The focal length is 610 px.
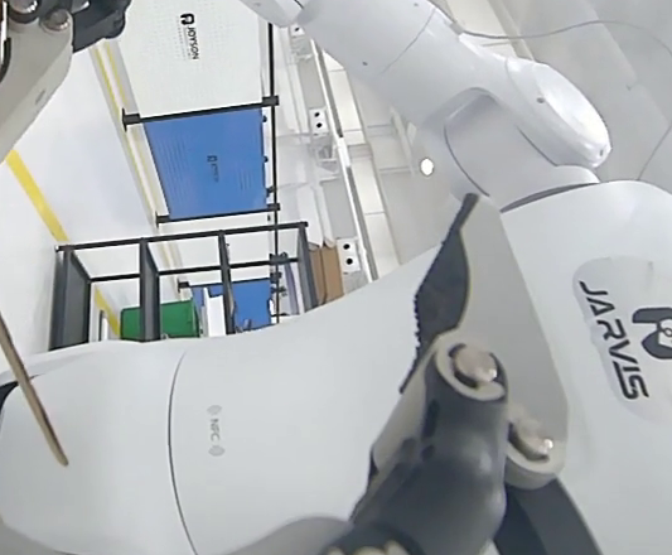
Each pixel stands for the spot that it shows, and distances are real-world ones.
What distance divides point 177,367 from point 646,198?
37.9cm

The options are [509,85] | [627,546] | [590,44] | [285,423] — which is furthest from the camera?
[590,44]

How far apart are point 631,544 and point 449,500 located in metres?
0.369

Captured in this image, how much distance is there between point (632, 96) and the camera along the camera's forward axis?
475.8cm

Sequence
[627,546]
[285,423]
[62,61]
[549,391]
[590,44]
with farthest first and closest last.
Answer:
[590,44] → [285,423] → [627,546] → [62,61] → [549,391]

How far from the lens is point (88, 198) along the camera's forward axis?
9.969 feet

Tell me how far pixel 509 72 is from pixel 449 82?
0.169 ft

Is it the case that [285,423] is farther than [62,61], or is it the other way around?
[285,423]

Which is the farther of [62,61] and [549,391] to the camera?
[62,61]

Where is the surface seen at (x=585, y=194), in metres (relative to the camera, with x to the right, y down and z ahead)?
(0.176, -0.062, 0.496)

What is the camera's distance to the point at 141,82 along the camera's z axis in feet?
11.827

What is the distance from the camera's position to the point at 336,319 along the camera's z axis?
0.530 m

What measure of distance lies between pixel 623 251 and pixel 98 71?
357.8 centimetres

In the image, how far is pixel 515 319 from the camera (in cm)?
10.5

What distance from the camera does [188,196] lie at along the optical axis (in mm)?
4246

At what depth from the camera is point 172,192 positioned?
165.04 inches

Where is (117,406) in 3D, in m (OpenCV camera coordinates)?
(-0.184, 0.115, 0.517)

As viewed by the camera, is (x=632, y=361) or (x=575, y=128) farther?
(x=575, y=128)

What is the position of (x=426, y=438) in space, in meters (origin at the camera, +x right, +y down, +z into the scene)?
(0.011, 0.020, 0.087)

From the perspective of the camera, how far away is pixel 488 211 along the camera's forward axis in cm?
12.3

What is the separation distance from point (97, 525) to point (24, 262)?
1888 mm

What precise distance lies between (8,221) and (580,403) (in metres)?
2.017

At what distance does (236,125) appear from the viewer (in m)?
3.913
